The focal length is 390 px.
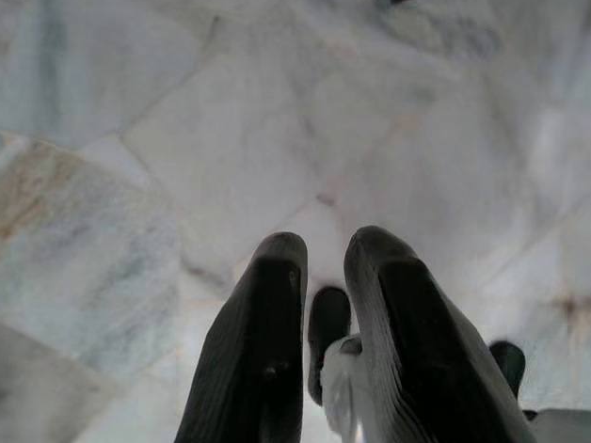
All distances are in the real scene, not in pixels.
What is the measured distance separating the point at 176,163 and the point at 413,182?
16.73 inches

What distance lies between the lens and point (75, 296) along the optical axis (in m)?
0.688

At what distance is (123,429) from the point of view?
2.243ft

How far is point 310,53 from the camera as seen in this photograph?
0.690 meters

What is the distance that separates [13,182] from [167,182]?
0.925 feet

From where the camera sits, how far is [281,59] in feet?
2.266

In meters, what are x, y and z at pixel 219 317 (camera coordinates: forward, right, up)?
(0.088, -0.017, -0.022)

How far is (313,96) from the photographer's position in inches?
27.08

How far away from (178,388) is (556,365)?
2.193ft

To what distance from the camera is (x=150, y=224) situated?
0.687 metres

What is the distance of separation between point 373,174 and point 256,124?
22.7 centimetres

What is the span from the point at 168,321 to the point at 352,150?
0.447 meters

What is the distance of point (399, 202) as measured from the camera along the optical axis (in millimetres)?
680

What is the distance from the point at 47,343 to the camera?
0.689m

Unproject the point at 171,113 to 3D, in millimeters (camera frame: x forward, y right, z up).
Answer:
(691, -223, 195)

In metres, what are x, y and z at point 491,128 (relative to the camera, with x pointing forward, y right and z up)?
(0.685, 0.355, 0.168)

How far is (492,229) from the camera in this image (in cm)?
67.7

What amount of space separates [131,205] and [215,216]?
0.499 ft
